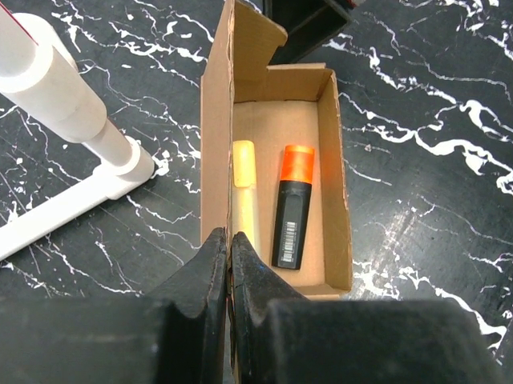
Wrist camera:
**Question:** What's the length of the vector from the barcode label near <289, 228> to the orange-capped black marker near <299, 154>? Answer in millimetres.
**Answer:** 63 millimetres

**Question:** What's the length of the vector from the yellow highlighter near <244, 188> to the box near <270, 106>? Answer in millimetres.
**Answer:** 85 millimetres

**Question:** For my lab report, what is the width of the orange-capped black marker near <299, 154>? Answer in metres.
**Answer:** 0.025 metres

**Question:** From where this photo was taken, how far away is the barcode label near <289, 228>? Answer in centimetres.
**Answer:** 28.5 centimetres

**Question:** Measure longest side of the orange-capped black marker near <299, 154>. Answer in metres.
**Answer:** 0.103 metres

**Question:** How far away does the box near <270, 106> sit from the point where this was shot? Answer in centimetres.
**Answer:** 32.2 centimetres

